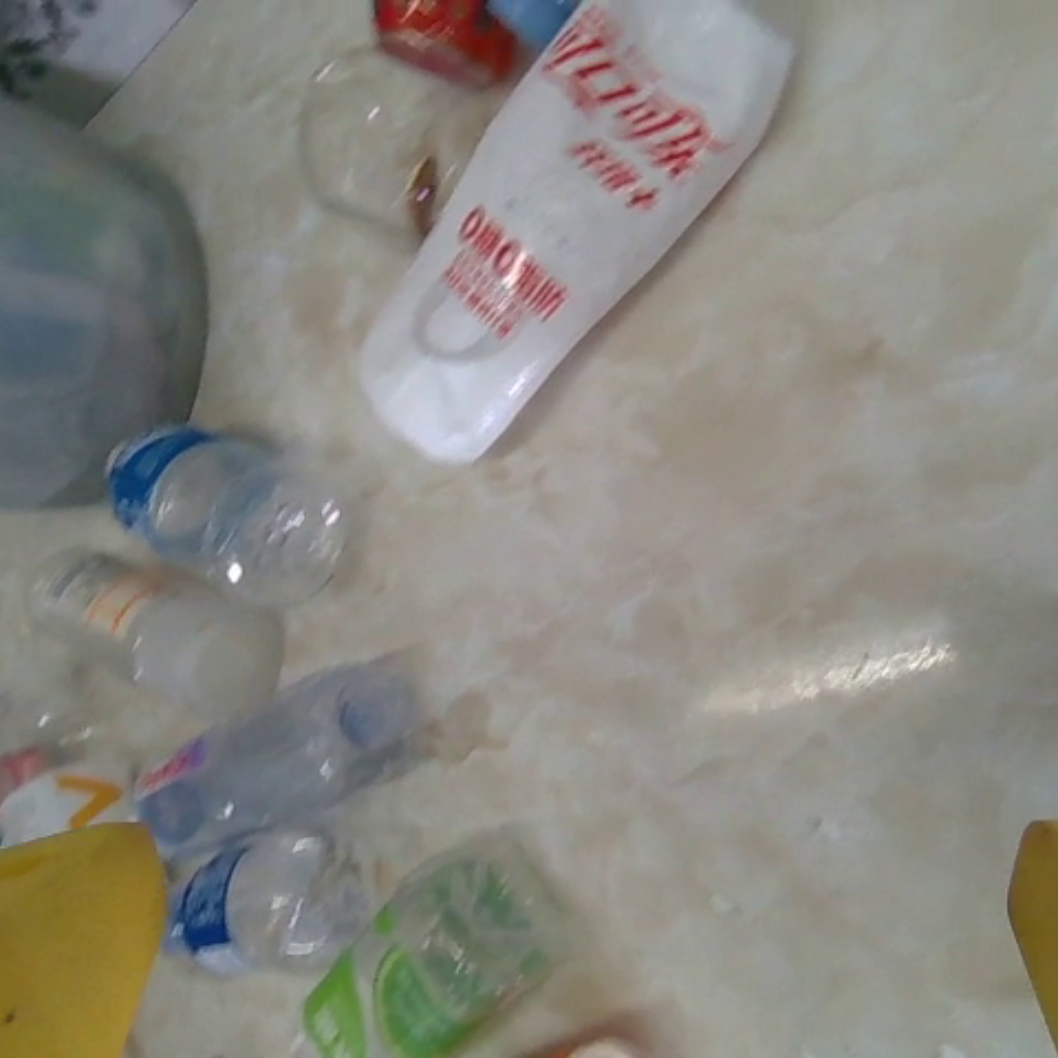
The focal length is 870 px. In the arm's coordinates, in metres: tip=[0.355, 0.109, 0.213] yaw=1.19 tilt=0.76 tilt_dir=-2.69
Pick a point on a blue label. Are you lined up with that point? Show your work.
Blue label: at (144, 457)
Where the gripper would land, going straight down: (972, 673)
Gap right in the picture ≈ -0.343 m
Gap up in the picture ≈ 0.086 m
Picture right, in the arm's axes = (cos(yaw), sin(yaw)) = (cos(1.19), sin(1.19)) = (0.372, 0.928)
Picture up, in the arm's axes = (-sin(yaw), cos(yaw)) = (-0.928, 0.372)
Move = gap right * picture right + gap up * picture up = -0.343 * (0.372, 0.928) + 0.086 * (-0.928, 0.372) = (-0.207, -0.286) m
New position = tip + move = (0.355, 0.109) + (-0.207, -0.286) = (0.148, -0.177) m
Length of the move = sqrt((-0.207)^2 + (-0.286)^2) = 0.353 m
Lined up (within 0.02 m)? 0.353 >= 0.02, so no
